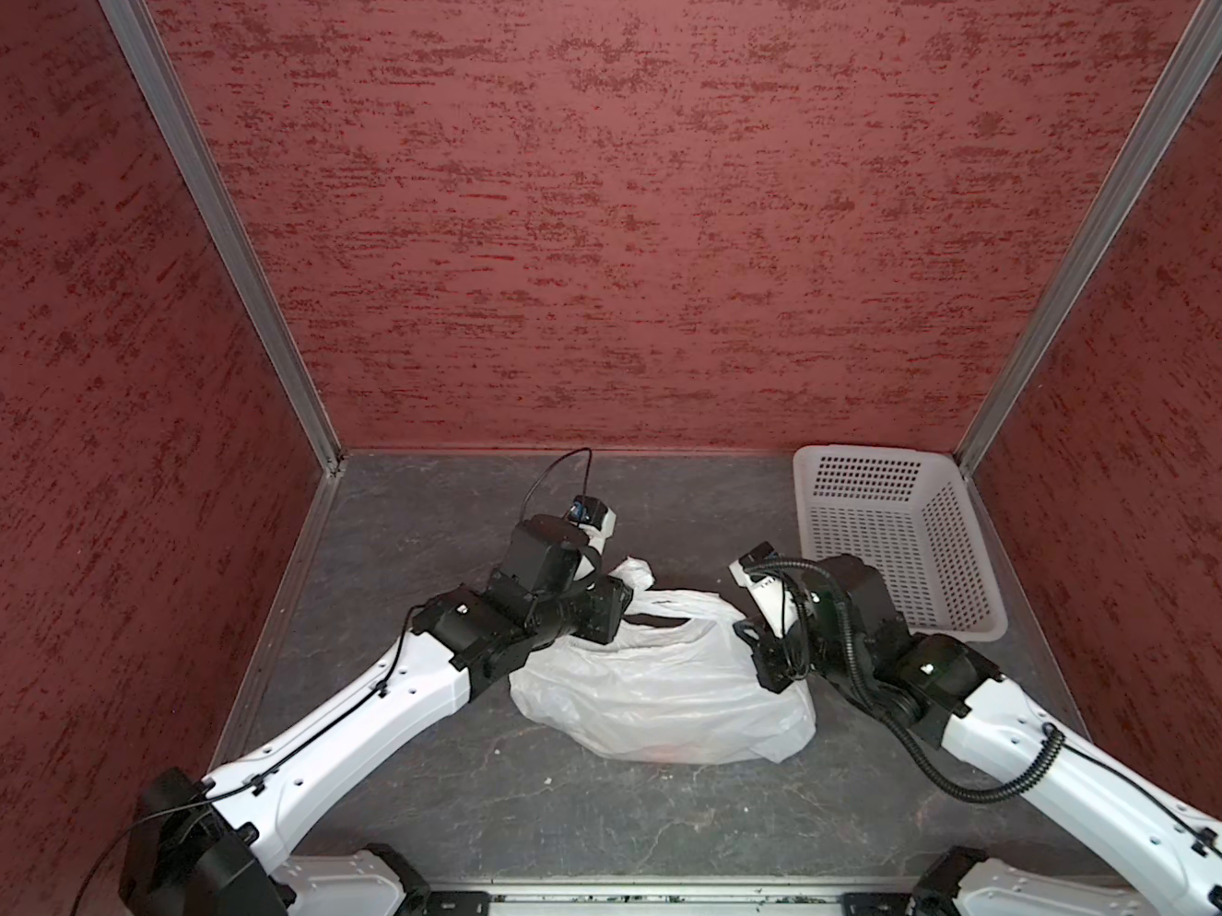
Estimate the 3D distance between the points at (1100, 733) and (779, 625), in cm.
61.3
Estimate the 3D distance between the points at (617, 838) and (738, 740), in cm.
19.3
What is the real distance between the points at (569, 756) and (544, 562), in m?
0.412
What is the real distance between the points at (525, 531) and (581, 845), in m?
0.453
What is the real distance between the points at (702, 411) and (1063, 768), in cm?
83.4
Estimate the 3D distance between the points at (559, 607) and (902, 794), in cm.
54.9
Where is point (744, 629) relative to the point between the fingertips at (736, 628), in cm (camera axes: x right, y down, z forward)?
0.4, -0.2, -2.5
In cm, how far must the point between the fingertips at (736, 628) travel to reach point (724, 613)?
2.8
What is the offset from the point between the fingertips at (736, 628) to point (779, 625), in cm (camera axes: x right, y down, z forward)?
2.5, -2.1, -10.7
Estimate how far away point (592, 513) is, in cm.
69.2
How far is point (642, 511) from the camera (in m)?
1.160
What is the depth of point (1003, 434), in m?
1.189
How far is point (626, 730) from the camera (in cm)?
79.1
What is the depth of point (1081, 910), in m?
0.532
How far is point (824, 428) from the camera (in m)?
1.234
